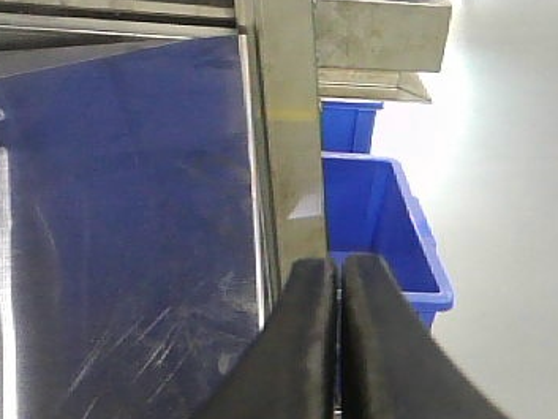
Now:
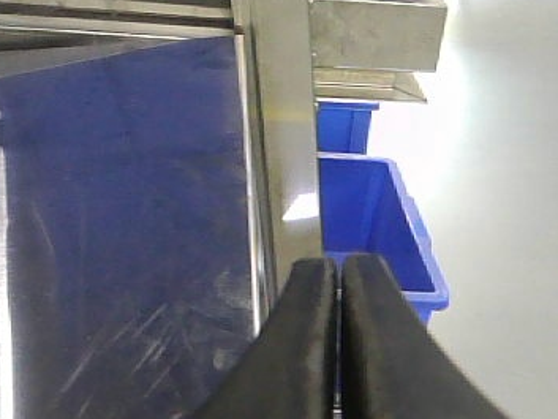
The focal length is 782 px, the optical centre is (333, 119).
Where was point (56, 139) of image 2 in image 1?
[58, 140]
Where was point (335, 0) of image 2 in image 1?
[340, 0]
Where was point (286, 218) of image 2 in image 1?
[291, 219]
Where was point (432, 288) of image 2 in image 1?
[436, 289]
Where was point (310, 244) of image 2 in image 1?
[313, 245]
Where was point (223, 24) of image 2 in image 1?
[227, 24]
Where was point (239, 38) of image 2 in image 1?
[242, 38]
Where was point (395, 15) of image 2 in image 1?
[400, 14]
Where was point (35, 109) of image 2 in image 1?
[38, 109]
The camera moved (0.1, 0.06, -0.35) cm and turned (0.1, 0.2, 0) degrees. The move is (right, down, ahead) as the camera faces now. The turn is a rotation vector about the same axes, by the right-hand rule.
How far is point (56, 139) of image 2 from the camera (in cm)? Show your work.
Same point in image 1: (58, 140)
Lens distortion: small
Without the rotation = (58, 140) rotated by (-0.1, -0.2, 0) degrees = (55, 141)
Disparity in y = 141 - 139 = 2 px, too small to triangulate
Depth ~ 49.2 cm
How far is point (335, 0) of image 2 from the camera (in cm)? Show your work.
Same point in image 1: (340, 0)
Lens distortion: small
Without the rotation = (340, 0) rotated by (-0.1, -0.2, 0) degrees = (337, 1)
Disparity in x = 337 - 335 = 2 px, too small to triangulate
Depth ~ 71.5 cm
